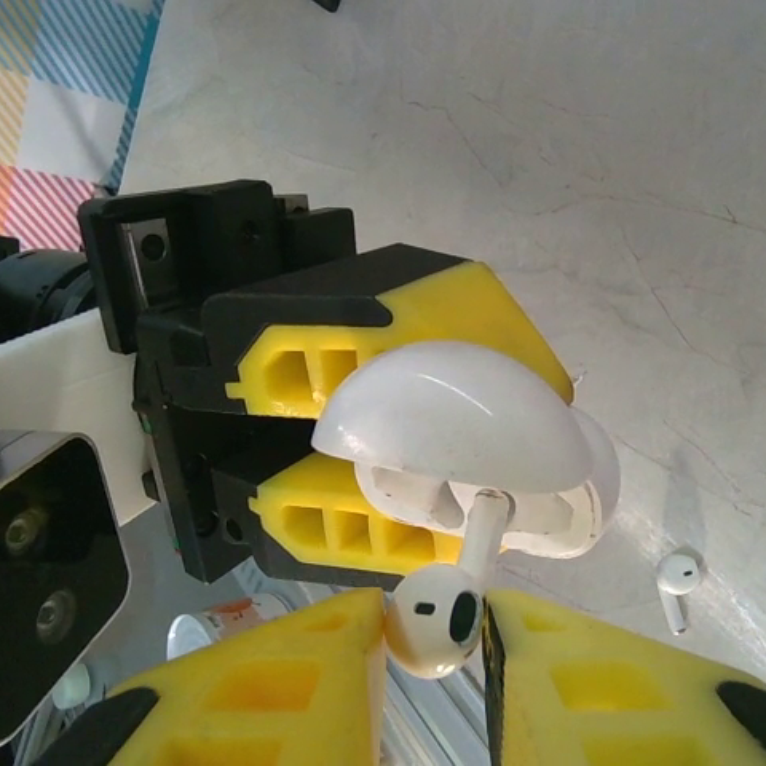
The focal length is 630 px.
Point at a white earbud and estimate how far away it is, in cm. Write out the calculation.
Position in the image: (680, 575)
Opposite edges: (679, 552), (679, 632)
Apparent span = 632 - 552 = 80 px
Real span: about 3.3 cm
Distance from the camera = focal length * real span / apparent span = 630 * 3.3 / 80 = 26.0 cm
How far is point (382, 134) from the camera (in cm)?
36.8
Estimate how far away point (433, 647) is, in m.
0.088
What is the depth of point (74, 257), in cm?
19.2
